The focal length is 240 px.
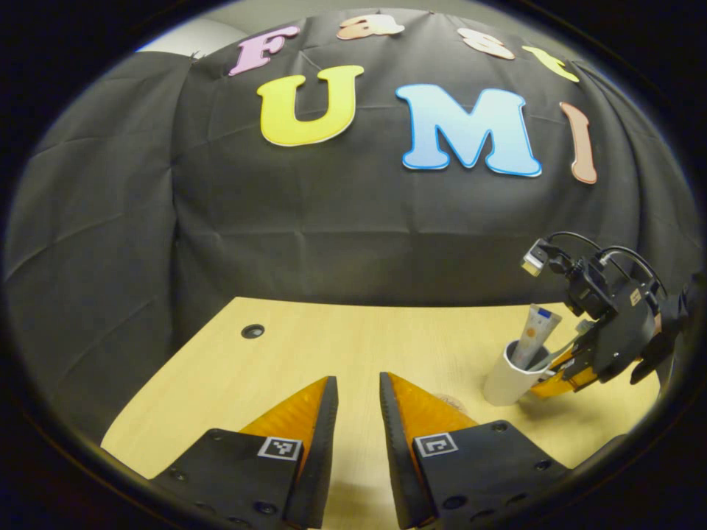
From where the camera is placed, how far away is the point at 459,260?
2.227 ft

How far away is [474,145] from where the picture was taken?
0.540 metres

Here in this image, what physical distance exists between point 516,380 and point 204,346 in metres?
0.690

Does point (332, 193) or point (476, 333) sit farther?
point (332, 193)

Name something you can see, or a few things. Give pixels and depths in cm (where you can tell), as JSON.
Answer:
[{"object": "coaster", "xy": [450, 401]}, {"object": "cup", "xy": [507, 383], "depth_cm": 27.5}, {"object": "tube", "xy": [535, 335], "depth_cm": 25.6}]

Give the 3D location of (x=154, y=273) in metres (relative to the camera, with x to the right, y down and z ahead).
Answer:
(-0.848, 0.034, 0.737)

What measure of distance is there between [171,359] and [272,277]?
476 mm

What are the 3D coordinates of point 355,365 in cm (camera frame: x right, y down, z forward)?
(0.4, 24.0, 45.4)

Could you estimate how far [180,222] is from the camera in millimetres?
779

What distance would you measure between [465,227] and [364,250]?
1.047 ft

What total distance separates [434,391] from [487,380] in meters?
0.106

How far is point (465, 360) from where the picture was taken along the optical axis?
43.3 cm

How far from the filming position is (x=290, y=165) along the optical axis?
2.117 ft

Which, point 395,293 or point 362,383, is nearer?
point 362,383

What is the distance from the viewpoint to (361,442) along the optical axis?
0.268m

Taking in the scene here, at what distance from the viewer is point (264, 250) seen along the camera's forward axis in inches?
30.22

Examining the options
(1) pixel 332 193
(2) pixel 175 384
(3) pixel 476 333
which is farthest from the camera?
(1) pixel 332 193

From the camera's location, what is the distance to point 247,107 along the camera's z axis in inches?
22.58
